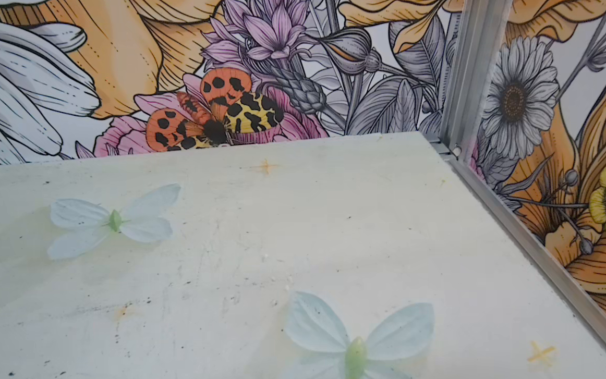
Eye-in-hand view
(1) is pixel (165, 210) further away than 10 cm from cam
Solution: Yes
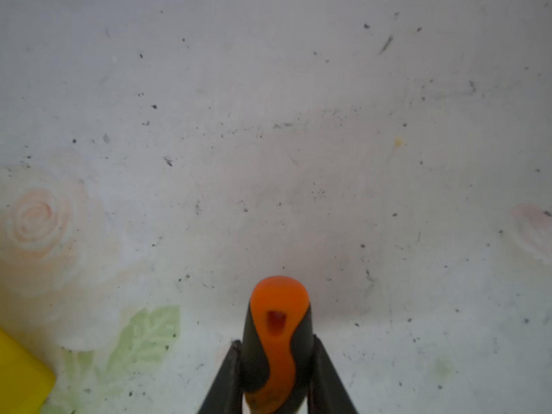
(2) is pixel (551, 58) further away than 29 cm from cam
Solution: No
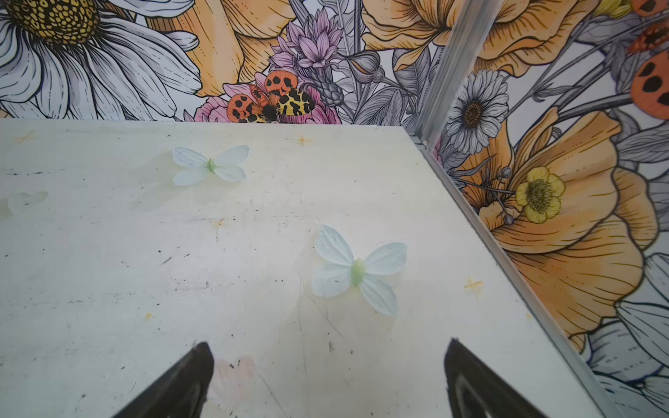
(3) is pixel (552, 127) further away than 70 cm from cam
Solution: No
